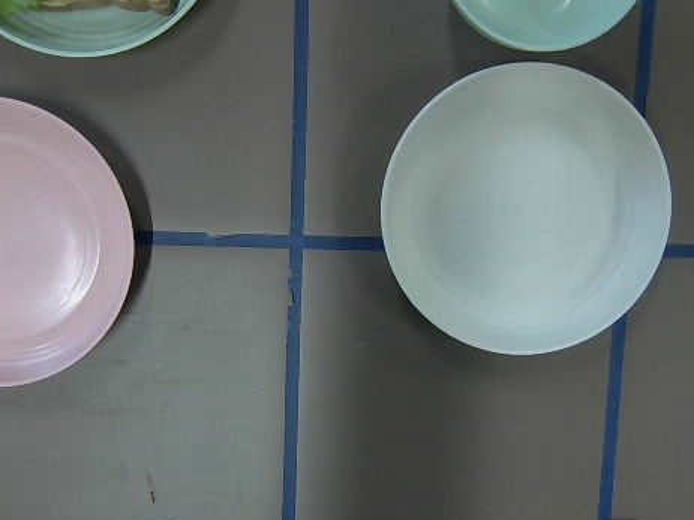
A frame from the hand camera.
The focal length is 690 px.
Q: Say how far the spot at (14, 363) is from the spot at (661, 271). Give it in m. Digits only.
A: 0.476
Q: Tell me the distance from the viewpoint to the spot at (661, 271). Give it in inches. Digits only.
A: 20.4
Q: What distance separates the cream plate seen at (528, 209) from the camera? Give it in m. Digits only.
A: 0.505
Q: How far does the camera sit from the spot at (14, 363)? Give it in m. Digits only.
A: 0.491
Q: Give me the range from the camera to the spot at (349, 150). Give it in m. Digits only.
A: 0.503
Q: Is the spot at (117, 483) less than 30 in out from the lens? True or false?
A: True.
